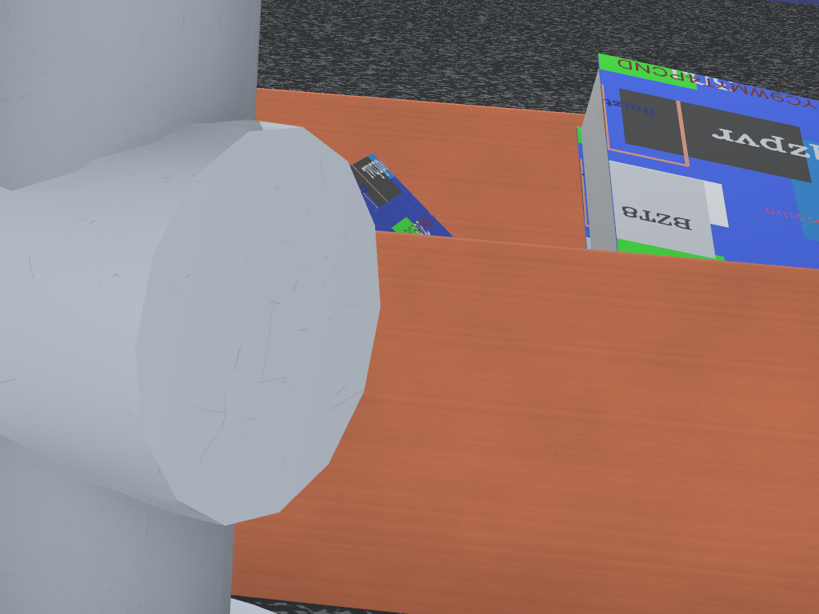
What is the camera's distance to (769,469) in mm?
962

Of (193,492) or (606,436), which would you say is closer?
(193,492)

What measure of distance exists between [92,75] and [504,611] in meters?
0.297

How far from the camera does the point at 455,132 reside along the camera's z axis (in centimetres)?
136.5

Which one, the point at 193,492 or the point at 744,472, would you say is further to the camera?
the point at 744,472

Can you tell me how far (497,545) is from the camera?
0.981m

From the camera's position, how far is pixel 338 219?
0.788m

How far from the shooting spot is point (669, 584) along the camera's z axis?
0.973 m

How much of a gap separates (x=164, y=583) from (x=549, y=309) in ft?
0.735

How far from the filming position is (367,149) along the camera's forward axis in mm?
1374

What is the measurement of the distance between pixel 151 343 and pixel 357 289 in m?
0.083

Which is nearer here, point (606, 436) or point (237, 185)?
point (237, 185)

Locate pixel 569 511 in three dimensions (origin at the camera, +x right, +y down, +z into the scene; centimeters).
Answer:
(5.0, 6.3, 97.5)

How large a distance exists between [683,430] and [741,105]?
0.273 metres

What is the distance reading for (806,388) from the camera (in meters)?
0.956

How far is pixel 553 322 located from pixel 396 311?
4.9cm

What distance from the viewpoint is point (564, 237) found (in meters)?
1.364

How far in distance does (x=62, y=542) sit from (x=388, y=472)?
0.227 m

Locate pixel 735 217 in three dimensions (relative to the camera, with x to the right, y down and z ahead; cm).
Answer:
(11.7, -3.2, 112.4)

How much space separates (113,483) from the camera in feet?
2.493

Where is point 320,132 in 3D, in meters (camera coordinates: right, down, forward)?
(-0.039, -0.076, 1.376)
